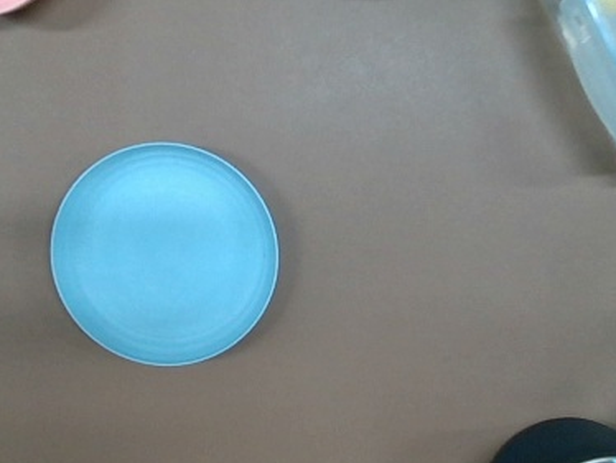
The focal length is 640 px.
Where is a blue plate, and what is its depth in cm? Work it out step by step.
Location: (163, 234)
Endpoints: (51, 254), (277, 254)
Apparent size = 277 - 51 = 226 px
Real size: about 20.0 cm
Depth = focal length * real size / apparent size = 640 * 20.0 / 226 = 56.6 cm
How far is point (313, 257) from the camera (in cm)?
57.8
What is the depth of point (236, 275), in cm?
57.4
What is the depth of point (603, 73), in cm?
49.9
